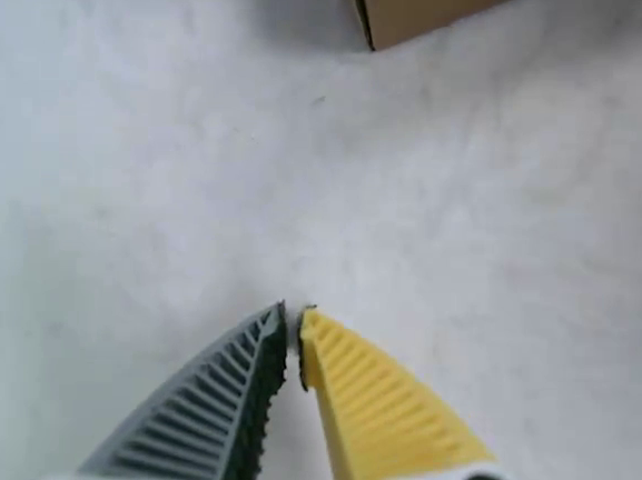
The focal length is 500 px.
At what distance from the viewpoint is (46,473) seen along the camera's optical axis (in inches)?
6.42

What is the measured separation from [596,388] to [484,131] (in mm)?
77

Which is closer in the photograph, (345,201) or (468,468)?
(468,468)

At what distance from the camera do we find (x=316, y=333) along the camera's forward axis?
0.12 meters

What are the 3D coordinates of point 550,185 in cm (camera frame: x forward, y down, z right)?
(14.2, -1.6, 6.5)

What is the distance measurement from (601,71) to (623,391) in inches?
3.51

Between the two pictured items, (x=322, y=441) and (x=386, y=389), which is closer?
(x=386, y=389)

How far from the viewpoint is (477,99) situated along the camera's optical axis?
15.2 centimetres

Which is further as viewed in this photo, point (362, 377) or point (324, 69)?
point (324, 69)

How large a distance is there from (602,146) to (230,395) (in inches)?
4.71

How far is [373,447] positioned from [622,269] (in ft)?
0.29

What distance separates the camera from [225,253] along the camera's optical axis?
0.535 ft

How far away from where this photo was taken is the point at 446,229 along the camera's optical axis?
147mm

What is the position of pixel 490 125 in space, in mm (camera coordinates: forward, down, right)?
(150, -34, 51)

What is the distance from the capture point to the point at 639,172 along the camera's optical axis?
0.449 feet

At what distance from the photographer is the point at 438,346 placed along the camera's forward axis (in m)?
0.14

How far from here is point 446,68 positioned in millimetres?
157

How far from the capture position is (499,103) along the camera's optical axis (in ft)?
0.49

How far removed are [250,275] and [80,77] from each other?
10.8cm

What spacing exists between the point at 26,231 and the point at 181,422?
0.435 ft

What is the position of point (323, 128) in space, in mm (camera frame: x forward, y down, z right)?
(163, -36, 1)
